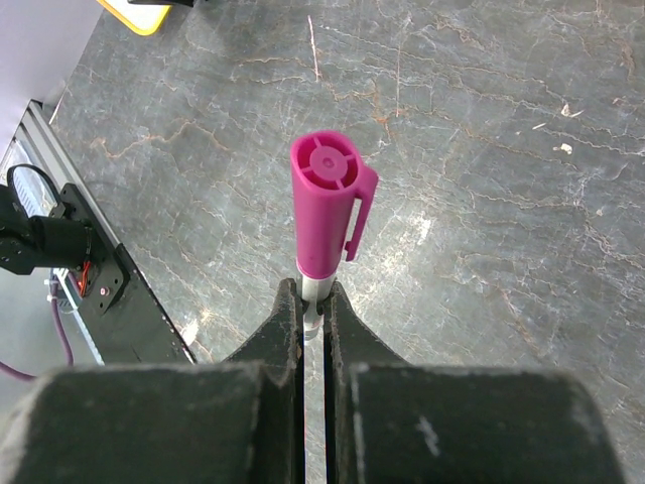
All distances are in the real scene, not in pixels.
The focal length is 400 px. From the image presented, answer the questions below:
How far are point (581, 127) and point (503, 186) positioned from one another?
0.058 meters

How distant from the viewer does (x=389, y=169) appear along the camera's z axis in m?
0.315

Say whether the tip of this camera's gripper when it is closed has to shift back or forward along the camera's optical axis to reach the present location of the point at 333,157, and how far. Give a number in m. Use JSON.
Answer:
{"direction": "back", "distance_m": 0.084}

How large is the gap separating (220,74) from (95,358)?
37.5cm

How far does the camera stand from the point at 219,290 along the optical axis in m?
0.396

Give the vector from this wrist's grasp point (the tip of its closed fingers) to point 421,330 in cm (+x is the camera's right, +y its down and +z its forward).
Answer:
(7.7, 4.6, 14.2)

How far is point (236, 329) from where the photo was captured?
0.381 m

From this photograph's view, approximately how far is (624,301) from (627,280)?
1.3cm

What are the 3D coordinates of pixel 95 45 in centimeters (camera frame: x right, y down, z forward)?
(-32.4, -28.3, 56.0)

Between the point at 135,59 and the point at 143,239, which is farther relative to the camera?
the point at 135,59

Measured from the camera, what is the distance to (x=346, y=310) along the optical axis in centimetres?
11.9

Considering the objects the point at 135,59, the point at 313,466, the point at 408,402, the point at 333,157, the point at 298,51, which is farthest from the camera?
the point at 135,59

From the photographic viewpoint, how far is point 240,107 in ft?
1.320

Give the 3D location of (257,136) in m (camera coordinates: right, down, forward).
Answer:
(-0.062, -0.104, 0.388)

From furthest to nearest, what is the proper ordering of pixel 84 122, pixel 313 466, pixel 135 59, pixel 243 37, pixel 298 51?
pixel 84 122, pixel 135 59, pixel 243 37, pixel 298 51, pixel 313 466

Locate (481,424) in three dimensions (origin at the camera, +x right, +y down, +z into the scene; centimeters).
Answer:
(1.3, 1.5, 3.2)

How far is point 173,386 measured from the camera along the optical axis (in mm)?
33

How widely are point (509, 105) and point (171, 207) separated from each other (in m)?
0.349

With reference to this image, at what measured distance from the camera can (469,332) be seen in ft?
0.899

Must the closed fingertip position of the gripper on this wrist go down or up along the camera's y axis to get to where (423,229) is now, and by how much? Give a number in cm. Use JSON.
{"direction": "up", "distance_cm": 2.8}

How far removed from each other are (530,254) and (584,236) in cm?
3.2

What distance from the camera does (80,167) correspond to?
55.0 cm

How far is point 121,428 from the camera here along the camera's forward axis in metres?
0.030

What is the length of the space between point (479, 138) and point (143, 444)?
296mm

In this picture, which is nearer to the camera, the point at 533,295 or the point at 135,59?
the point at 533,295

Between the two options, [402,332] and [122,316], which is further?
[122,316]

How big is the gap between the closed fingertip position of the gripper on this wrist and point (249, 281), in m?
0.238
